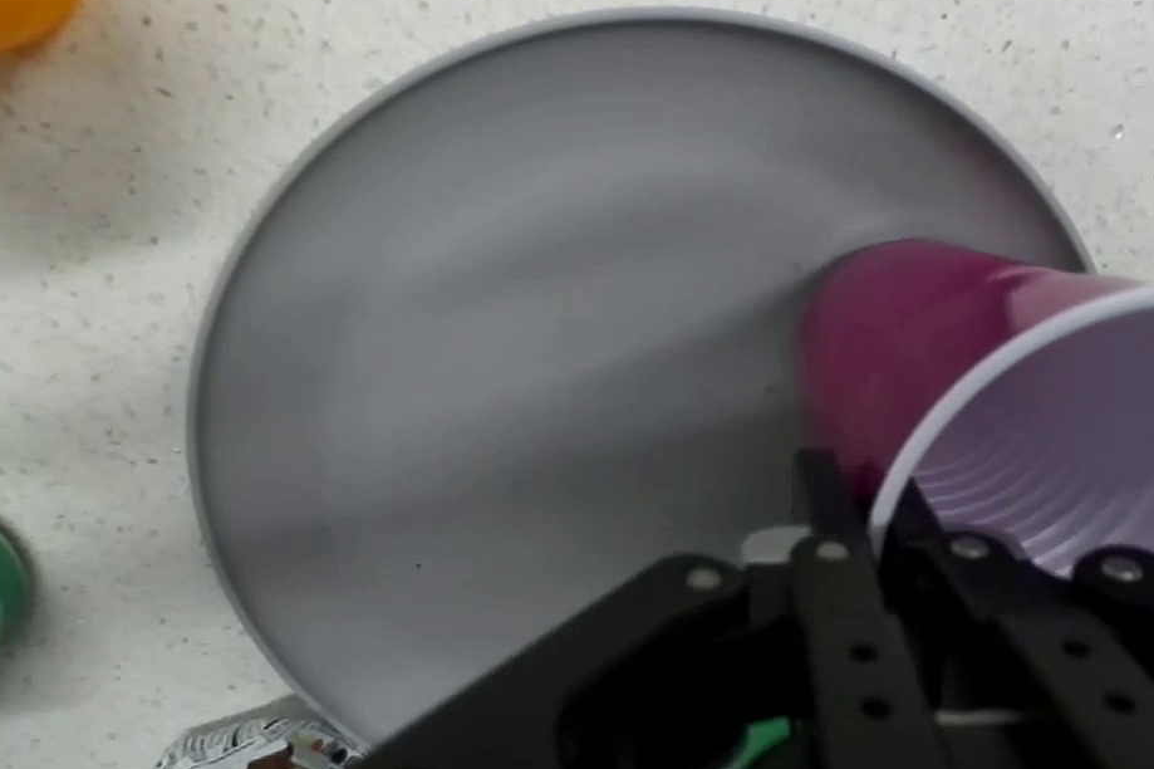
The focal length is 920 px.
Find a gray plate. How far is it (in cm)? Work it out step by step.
Pixel: (497, 390)
Edge pixels: (219, 567), (908, 72)
Size in pixels = √((908 − 219)² + (567 − 72)²) = 848 px
True size ≈ 23.4 cm
Distance from the camera = focal length × true size ÷ size in pixels = 920 × 23.4 ÷ 848 = 25.4 cm
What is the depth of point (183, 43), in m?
0.221
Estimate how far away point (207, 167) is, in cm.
23.4
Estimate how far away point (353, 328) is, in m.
0.250
